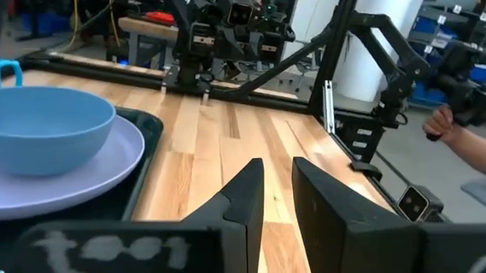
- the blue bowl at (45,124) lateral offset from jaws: Left 0.291 metres.
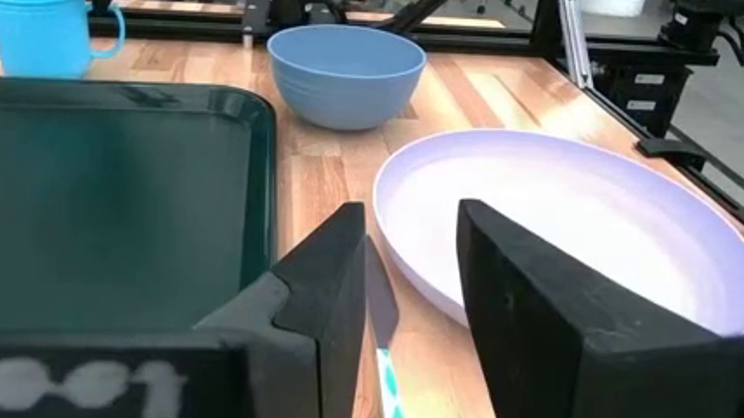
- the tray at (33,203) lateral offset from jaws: Left 0.241 metres.
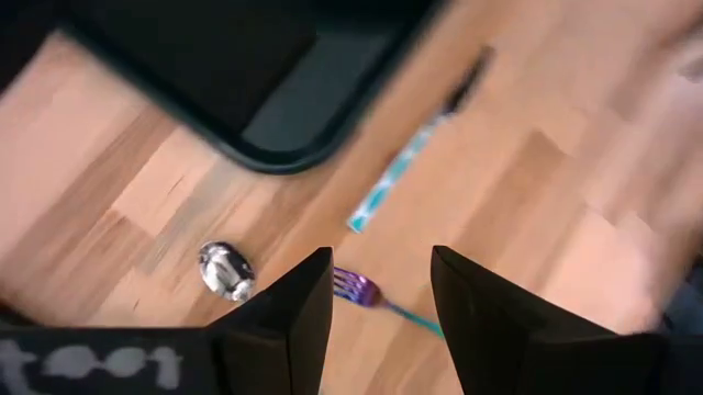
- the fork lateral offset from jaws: Left 0.010 metres.
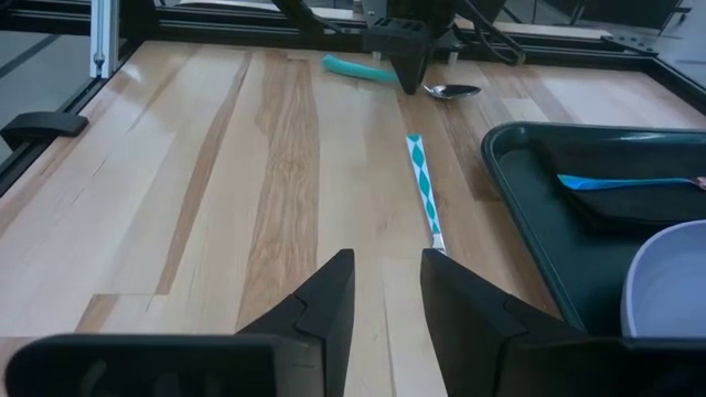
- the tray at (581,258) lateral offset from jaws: Right 0.156 metres.
